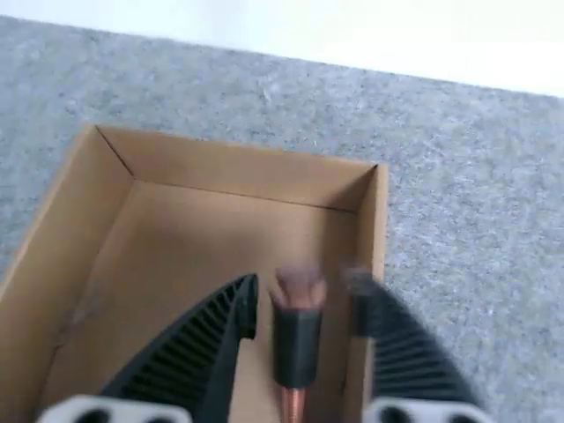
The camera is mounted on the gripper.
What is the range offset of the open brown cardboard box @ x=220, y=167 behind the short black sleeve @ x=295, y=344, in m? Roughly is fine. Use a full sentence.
Behind the short black sleeve @ x=295, y=344, at a greater camera distance, sits the open brown cardboard box @ x=220, y=167, by 0.09 meters.
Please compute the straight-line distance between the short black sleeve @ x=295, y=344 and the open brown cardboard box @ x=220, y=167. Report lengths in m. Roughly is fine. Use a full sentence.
The open brown cardboard box @ x=220, y=167 lies at a distance from the short black sleeve @ x=295, y=344 of about 0.12 meters.
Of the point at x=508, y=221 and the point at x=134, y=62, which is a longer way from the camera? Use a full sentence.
As for the point at x=508, y=221 and the point at x=134, y=62, the farther away is the point at x=134, y=62.
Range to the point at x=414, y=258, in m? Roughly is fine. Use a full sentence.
As far as I can tell, the point at x=414, y=258 is 0.22 meters from the camera.
